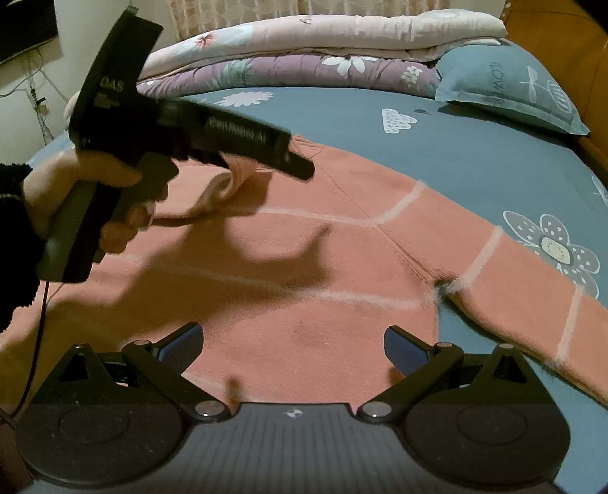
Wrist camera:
(1) Find the distance between the point at (252,375) and the camera. Report lengths in inches.
Solution: 7.0 inches
(2) Along the viewing direction, how far away is the point at (342,371)? Report lengths in inches.
Solution: 6.8 inches
(3) how far the point at (486,70) from the point at (252,375)
Report lengths in inches.
Solution: 29.3 inches
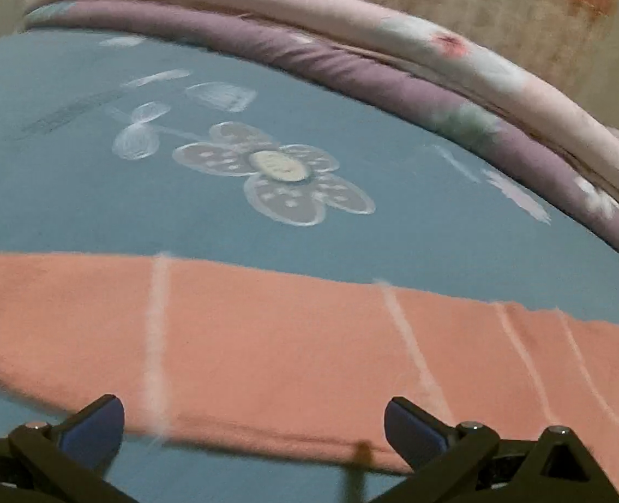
(4) Find the distance between the point at (254,242) and the camera. Report lengths in inches.
Solution: 10.2 inches
(5) Along the viewing direction, how far away is the point at (446,25)? Report lengths in inches.
Solution: 75.1 inches
(6) how far the point at (84,357) from the point at (254,242)
Report lengths in inches.
Solution: 5.4 inches
